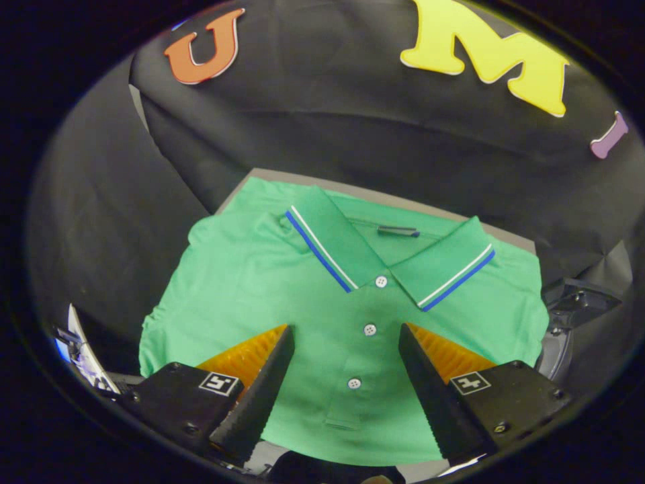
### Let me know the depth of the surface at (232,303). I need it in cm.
Along the camera's viewing axis, the surface at (232,303) is 15.6 centimetres out.

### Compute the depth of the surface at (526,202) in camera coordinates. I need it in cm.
The range from the camera to the surface at (526,202) is 45.2 centimetres.

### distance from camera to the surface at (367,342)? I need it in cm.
From the lens, the surface at (367,342) is about 13.2 centimetres away.

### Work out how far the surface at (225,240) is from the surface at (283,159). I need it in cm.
The vector from the surface at (225,240) to the surface at (283,159) has a length of 54.3 centimetres.

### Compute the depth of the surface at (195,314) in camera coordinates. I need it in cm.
In camera coordinates, the surface at (195,314) has a depth of 15.1 centimetres.

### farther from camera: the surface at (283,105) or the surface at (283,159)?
For the surface at (283,105) versus the surface at (283,159), the deeper object is the surface at (283,159).

